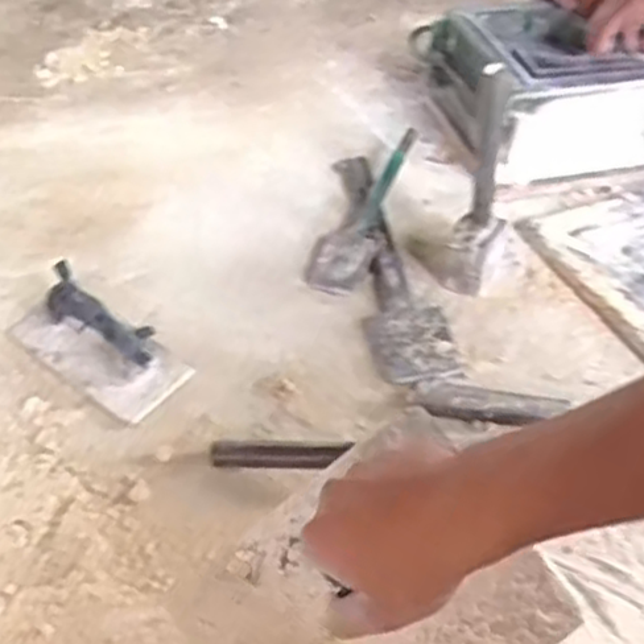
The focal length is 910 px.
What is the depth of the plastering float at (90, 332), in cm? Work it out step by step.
Endpoints: (53, 267), (193, 375)
Real span ≈ 17.1 cm
Apparent span = √((193 − 53)² + (375 − 267)²) = 177 px
Distance = focal length × real span / apparent span = 910 × 17.1 / 177 = 87.9 cm
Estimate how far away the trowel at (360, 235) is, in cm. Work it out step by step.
Endpoints: (414, 128), (322, 289)
Real span ≈ 20.7 cm
Apparent span = √((414 − 322)² + (289 − 128)²) = 185 px
Distance = focal length × real span / apparent span = 910 × 20.7 / 185 = 101.8 cm
